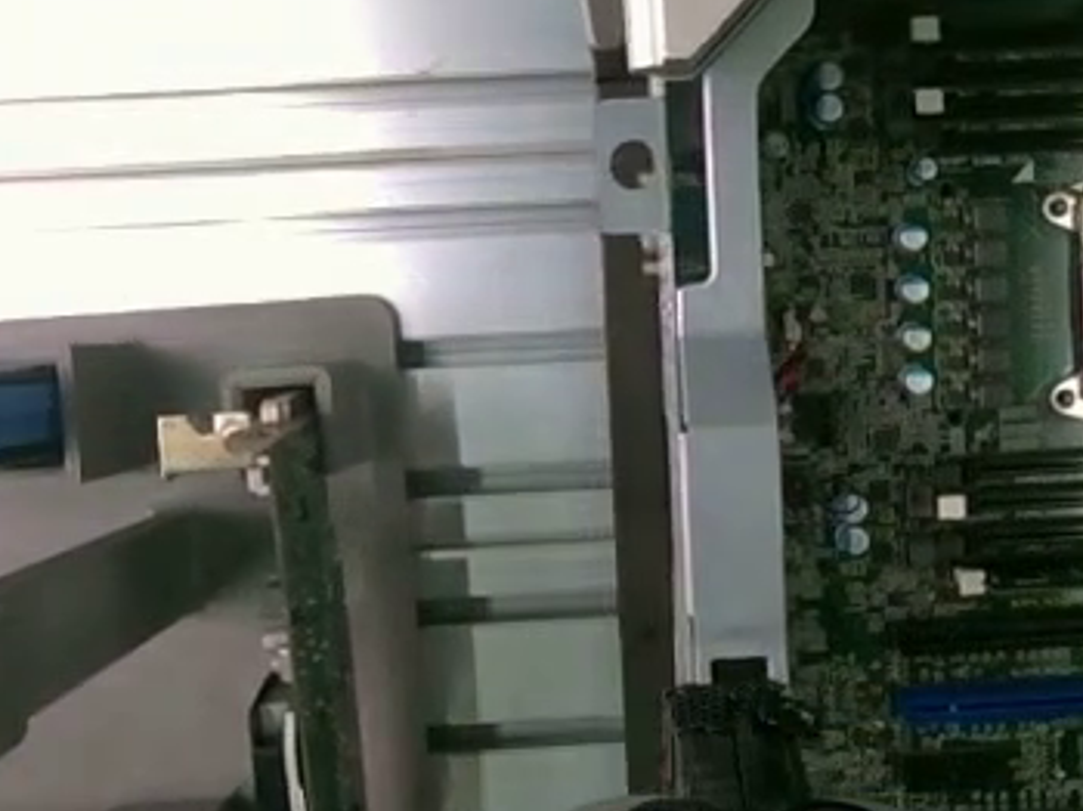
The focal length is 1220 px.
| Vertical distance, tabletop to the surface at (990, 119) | 0.6 in. |
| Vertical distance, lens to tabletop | 14.5 in. |
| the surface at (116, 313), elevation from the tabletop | 0.0 in. |
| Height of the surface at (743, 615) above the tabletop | 6.4 in. |
